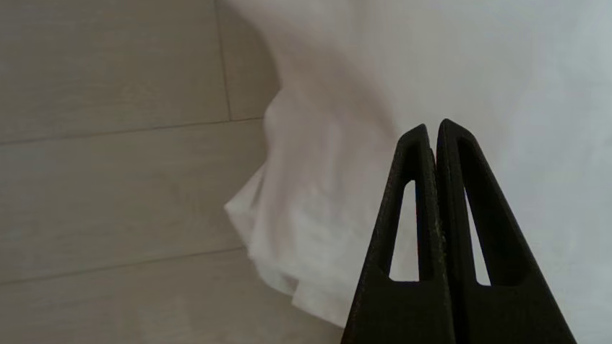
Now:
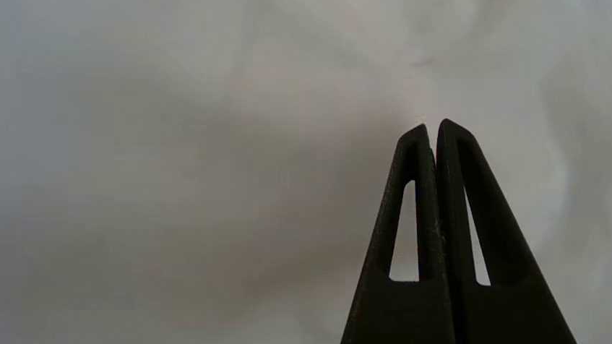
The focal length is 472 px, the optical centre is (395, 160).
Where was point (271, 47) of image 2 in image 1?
out of view
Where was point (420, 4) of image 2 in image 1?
out of view
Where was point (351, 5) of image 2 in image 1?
out of view
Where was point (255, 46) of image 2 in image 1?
out of view
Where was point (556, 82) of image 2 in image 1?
out of view
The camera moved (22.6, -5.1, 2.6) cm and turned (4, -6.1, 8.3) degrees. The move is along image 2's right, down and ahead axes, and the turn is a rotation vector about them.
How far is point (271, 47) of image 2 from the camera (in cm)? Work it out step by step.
In image 1: out of view, so can't triangulate
Depth ≈ 12.5 cm
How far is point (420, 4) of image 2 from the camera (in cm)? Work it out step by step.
In image 1: out of view, so can't triangulate
Depth ≈ 13.2 cm
